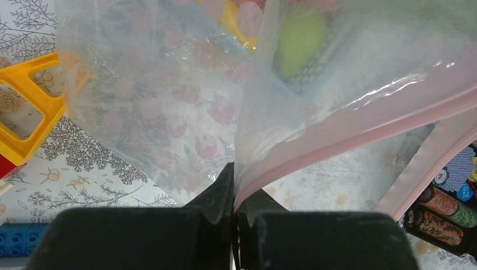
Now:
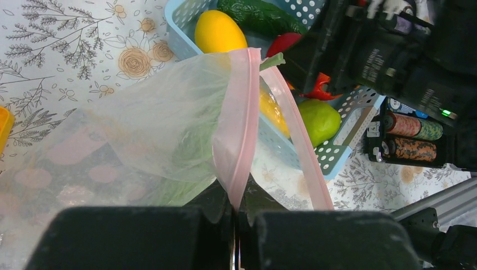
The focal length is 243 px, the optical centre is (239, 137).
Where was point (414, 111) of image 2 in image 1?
[455, 191]
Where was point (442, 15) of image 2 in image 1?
moved
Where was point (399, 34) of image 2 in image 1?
moved
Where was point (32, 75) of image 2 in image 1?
[117, 40]
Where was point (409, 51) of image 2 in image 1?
moved
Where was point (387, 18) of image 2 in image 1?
moved
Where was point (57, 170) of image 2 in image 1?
[109, 131]
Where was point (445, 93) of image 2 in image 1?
moved
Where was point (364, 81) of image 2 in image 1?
moved
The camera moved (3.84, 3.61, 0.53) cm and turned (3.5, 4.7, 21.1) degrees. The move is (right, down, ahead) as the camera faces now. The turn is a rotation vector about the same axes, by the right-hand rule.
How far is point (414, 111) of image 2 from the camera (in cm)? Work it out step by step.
Match in image 1: (455, 191)
Lens distortion: small
Without the rotation = (455, 191) rotated by (-3.5, -4.7, -21.1) degrees = (430, 129)
Disparity in y = 129 - 111 = 18 px
Pixels from centre = 129 - 137 = -8 px
Depth = (focal length * move down - pixels from centre * move ahead) / disparity = (243 * 3.61 - (-8) * 0.53) / 18 = (877.23 - (-4.24)) / 18 = 881.47 / 18 = 49.0 cm
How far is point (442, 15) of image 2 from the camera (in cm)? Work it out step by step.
Match in image 1: it moved, so can't triangulate
Estimated depth ~ 16.2 cm
